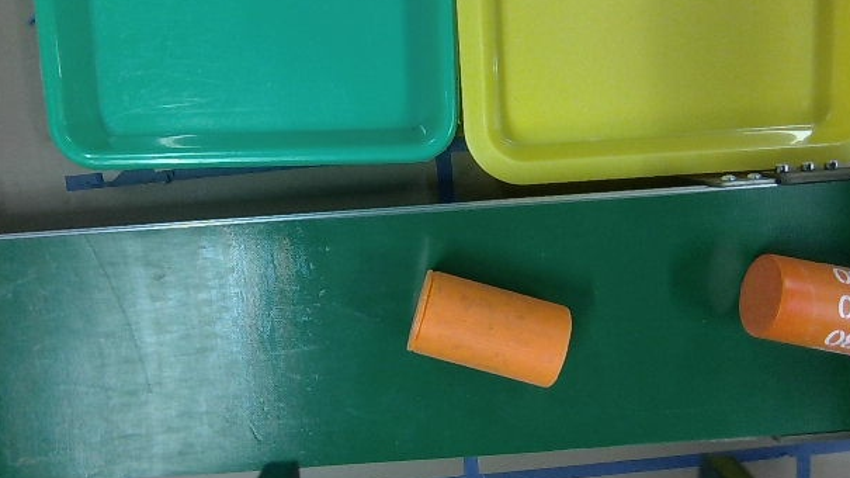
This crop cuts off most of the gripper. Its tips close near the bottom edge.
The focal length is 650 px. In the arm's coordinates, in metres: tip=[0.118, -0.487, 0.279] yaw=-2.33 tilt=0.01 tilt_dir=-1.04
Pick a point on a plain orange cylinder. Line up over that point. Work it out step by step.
Plain orange cylinder: at (482, 328)
Going straight down, the gripper lands at: (469, 309)
Offset right in the image ~ 0.007 m
Offset up in the image ~ -0.010 m
Image right, in the arm's axes = (cos(yaw), sin(yaw)) = (cos(-2.33), sin(-2.33)) = (-0.688, -0.725)
Image up, in the arm's axes = (-sin(yaw), cos(yaw)) = (0.725, -0.688)
Move = offset right * image right + offset up * image up = 0.007 * (-0.688, -0.725) + (-0.010) * (0.725, -0.688) = (-0.012, 0.002) m
Goal = tip + move = (0.118, -0.487) + (-0.012, 0.002) = (0.106, -0.485) m
Distance to move = sqrt((-0.012)**2 + 0.002**2) = 0.012 m
Lined up to begin with (within 0.02 m)? 0.012 < 0.02, so yes
